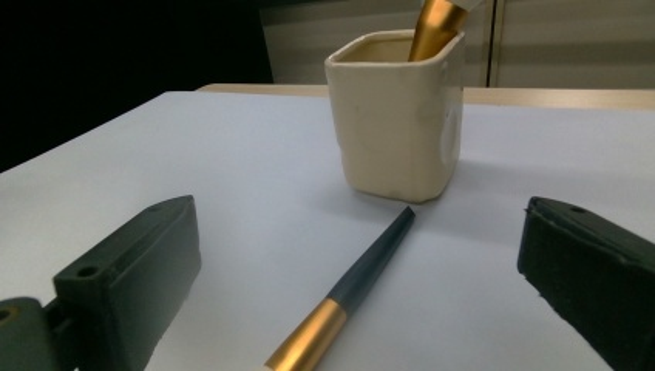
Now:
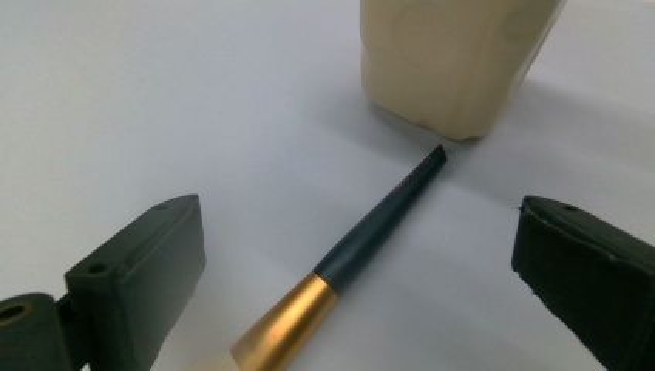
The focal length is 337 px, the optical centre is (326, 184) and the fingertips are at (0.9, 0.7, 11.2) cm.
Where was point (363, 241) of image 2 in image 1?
[362, 271]
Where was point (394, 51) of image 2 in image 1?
[360, 144]
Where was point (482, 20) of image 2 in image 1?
[405, 113]
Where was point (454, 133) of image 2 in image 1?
[417, 196]
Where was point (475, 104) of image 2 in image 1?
[422, 170]
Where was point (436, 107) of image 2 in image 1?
[397, 178]
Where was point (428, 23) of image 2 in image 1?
[376, 121]
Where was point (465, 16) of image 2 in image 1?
[395, 112]
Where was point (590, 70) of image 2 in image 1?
[506, 149]
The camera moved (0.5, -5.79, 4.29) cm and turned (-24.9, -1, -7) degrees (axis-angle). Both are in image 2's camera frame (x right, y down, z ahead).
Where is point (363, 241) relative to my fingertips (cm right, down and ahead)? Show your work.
Match in image 1: (362, 271)
Lens distortion: small
With the camera's turn undone = (362, 271) rotated by (24.9, 1, 7) degrees = (366, 126)
Parallax in y = 126 - 241 = -115 px
Pixels from centre = 126 - 184 = -58 px
Depth = (focal length × move down - pixels from centre × move ahead) / parallax = (337 × (-5.79) - (-58) × 4.29) / (-115) = (-1951.23 - (-248.82)) / (-115) = -1702.41 / (-115) = 14.8 cm
Right of the camera = (x - centre x) × depth / focal length = (363 - 326) × 14.8 / 337 = 1.6 cm
Down from the camera = (y - centre y) × depth / focal length = (241 - 184) × 14.8 / 337 = 2.5 cm
From the fingertips = (right, down, depth) - fingertips = (1.6, 2.5, 14.8) - (0.9, 0.7, 11.2) = (0.7, 1.8, 3.6) cm
If I closed now, would that point be between the fingertips? no
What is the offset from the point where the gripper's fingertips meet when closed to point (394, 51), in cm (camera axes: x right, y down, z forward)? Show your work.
Match in image 1: (360, 144)
Lens distortion: small
With the camera's turn undone = (360, 144) rotated by (24.9, 1, 7) degrees = (388, -18)
Parallax in y = -18 - 51 = -69 px
Pixels from centre = -18 - 184 = -202 px
Depth = (focal length × move down - pixels from centre × move ahead) / parallax = (337 × (-5.79) - (-202) × 4.29) / (-69) = (-1951.23 - (-866.58)) / (-69) = -1084.65 / (-69) = 15.7 cm
Right of the camera = (x - centre x) × depth / focal length = (394 - 326) × 15.7 / 337 = 3.2 cm
Down from the camera = (y - centre y) × depth / focal length = (51 - 184) × 15.7 / 337 = -6.2 cm
From the fingertips = (right, down, depth) - fingertips = (3.2, -6.2, 15.7) - (0.9, 0.7, 11.2) = (2.3, -6.9, 4.5) cm
If I closed now, would that point be between the fingertips? no
